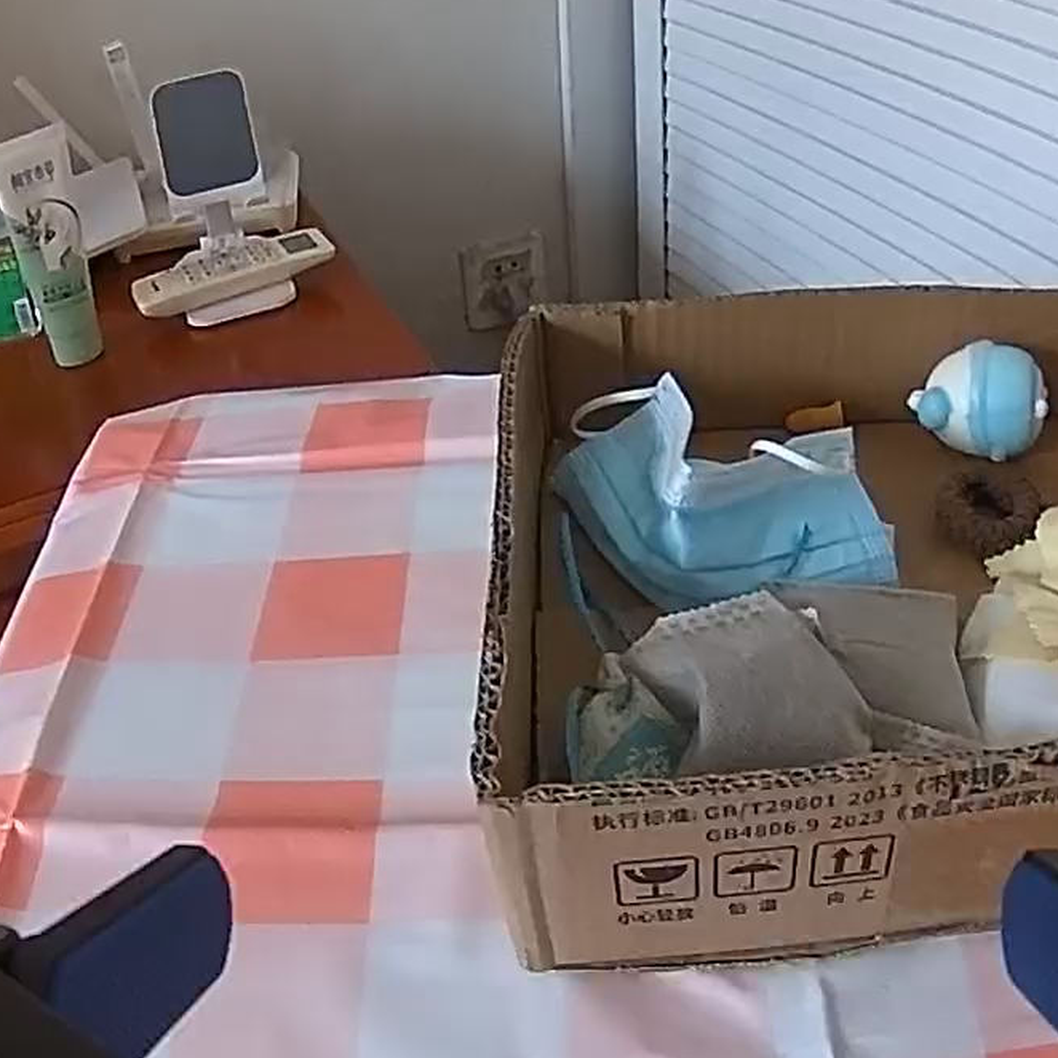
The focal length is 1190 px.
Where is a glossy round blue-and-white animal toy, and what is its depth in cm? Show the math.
Pixel: (980, 400)
Endpoints: (942, 360), (1033, 440)
Span in the image = sqrt((1033 - 942)^2 + (440 - 360)^2) = 121 px
Physical span ≈ 4.8 cm
Depth = focal length * physical span / span in the image = 1190 * 4.8 / 121 = 47.2 cm
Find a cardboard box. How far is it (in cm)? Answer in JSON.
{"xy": [865, 847], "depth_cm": 28.3}
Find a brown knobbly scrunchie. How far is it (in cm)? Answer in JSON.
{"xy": [990, 509], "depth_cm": 43.7}
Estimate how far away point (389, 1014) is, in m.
0.31
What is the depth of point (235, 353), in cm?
70.7
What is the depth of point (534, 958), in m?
0.31
